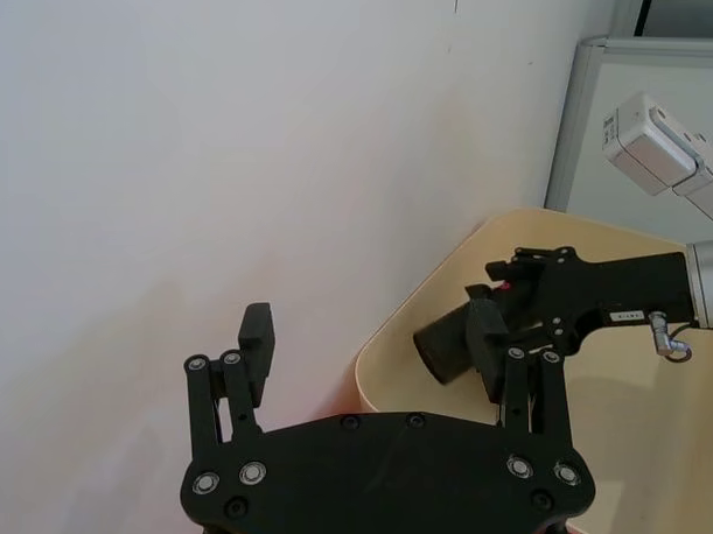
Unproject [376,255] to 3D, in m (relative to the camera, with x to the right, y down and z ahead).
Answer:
(0.015, -0.008, 0.344)

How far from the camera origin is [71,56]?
14.1 centimetres

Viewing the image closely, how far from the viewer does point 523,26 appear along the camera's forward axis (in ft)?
1.509

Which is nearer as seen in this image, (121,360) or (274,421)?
(121,360)

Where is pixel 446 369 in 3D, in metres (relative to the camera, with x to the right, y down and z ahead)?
(0.071, 0.080, 0.359)

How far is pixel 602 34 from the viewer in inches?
30.98

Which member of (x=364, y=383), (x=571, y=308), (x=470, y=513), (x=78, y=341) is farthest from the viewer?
(x=364, y=383)

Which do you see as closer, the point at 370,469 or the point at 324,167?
the point at 370,469

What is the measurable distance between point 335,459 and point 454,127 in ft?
1.135

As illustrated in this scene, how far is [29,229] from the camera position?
14.5 cm

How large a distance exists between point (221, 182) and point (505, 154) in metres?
0.413

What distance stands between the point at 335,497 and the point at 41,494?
14.5cm

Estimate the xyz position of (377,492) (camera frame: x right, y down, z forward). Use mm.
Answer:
(4, 47, 95)

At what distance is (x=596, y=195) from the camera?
0.722 metres

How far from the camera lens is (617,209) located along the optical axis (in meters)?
0.712

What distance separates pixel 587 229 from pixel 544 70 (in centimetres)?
20.3

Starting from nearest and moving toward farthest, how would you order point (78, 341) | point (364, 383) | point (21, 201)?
point (21, 201) → point (78, 341) → point (364, 383)

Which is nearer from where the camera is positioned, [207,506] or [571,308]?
[207,506]

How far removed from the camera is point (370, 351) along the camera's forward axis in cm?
36.8

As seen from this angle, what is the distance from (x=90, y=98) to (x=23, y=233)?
0.048 m

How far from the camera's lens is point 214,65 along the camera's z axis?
183 mm

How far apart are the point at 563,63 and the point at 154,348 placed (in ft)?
2.107

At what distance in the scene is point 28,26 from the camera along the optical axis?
0.426ft
